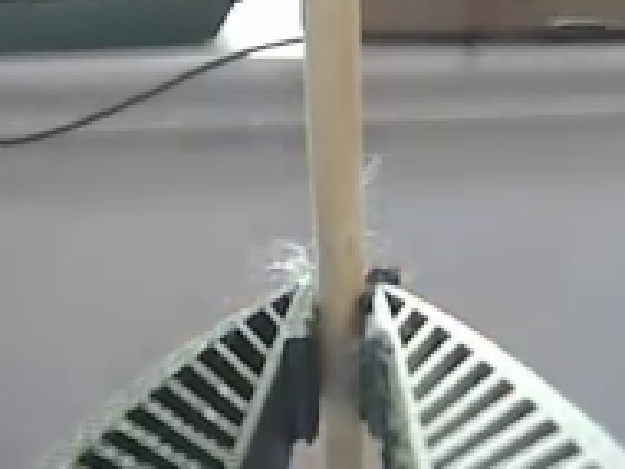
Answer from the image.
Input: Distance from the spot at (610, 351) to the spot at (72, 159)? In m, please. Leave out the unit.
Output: 0.249
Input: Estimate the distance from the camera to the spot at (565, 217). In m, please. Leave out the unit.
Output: 0.424
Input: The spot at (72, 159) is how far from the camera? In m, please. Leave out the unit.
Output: 0.396
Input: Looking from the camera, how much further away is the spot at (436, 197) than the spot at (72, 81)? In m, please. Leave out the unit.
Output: 0.064
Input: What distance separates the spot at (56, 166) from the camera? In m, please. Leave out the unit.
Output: 0.397
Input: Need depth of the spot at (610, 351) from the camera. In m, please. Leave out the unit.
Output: 0.455
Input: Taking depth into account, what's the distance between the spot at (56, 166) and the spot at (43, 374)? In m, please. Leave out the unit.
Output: 0.095
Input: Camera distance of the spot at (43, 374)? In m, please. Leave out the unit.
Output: 0.437
